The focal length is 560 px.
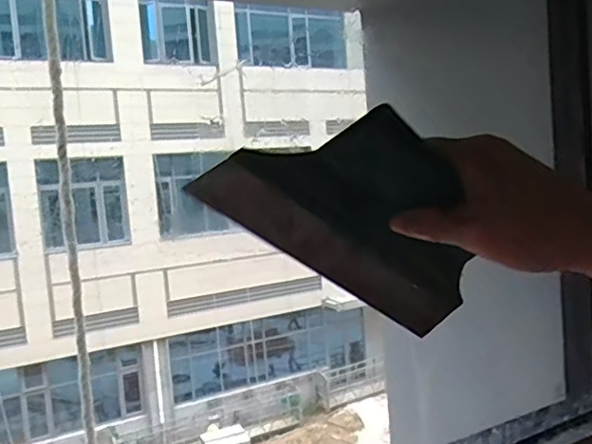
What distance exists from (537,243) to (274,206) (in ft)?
0.520

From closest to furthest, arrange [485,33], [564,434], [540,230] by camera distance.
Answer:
[540,230] → [564,434] → [485,33]

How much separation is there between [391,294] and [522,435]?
0.222 m

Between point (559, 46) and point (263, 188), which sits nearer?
point (263, 188)

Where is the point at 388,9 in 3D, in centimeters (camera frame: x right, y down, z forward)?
(13.5, -31.0, 82.5)

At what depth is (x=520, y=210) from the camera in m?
0.327

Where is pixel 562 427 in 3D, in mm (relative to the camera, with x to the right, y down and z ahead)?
(255, 197, 542)

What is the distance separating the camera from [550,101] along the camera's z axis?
0.576 m

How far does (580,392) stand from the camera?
57.1cm

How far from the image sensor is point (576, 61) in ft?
1.798

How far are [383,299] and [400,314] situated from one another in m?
0.022

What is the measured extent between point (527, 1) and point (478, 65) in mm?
159

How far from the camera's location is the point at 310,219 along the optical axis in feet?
1.208

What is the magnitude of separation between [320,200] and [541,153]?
347 mm

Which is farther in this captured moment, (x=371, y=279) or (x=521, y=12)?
(x=521, y=12)

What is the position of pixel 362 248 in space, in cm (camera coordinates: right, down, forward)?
(4.5, 1.8, 38.3)

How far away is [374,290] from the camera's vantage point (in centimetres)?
41.2

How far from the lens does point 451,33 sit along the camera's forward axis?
756 mm

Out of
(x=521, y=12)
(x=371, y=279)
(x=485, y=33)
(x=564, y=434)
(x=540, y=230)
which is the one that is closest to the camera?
(x=540, y=230)

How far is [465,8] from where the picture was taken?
2.278ft

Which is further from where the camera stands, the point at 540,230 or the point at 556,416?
the point at 556,416

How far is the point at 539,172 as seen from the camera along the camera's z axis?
329 millimetres

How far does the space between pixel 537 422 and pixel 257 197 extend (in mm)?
367
